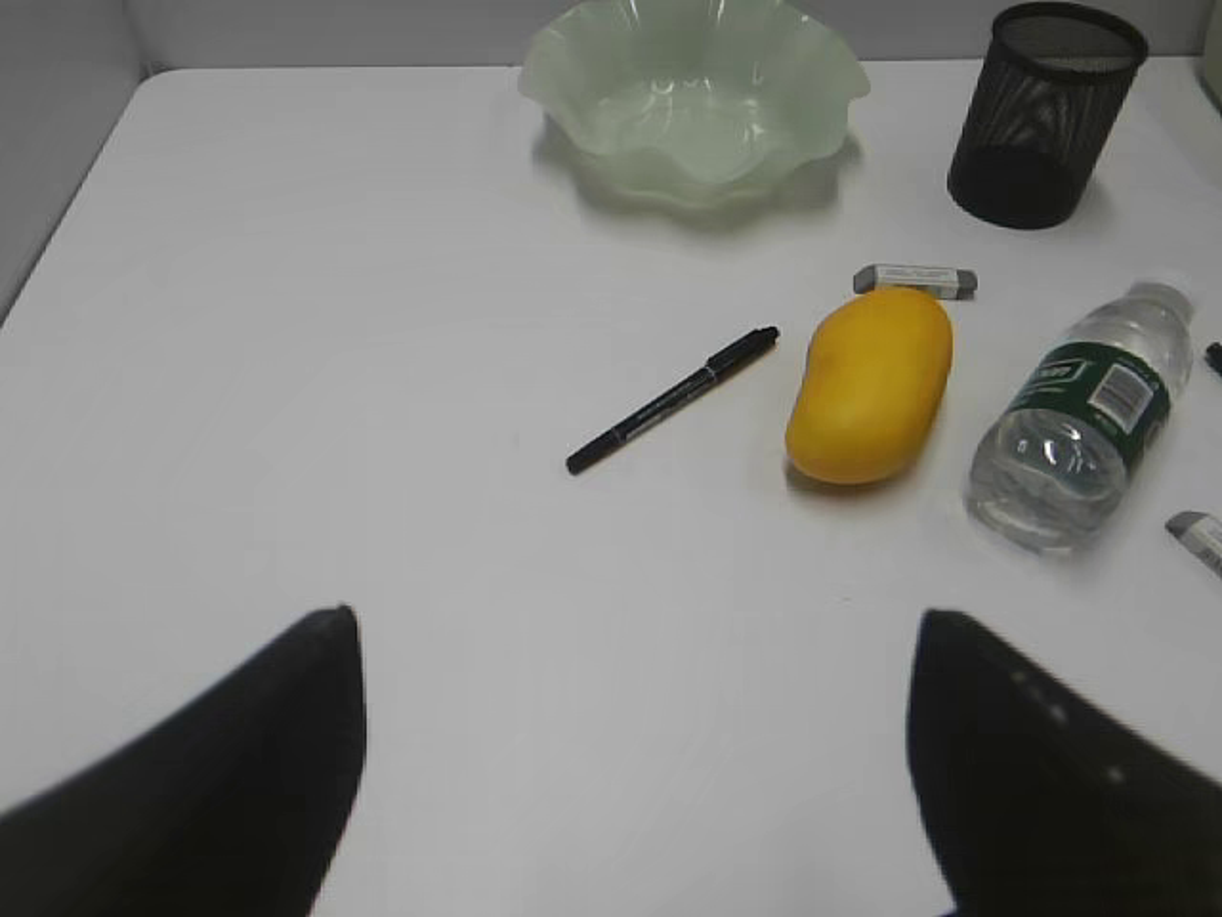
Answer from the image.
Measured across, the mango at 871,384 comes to 6.2 centimeters.
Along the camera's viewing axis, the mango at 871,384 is 41.4 centimeters out.
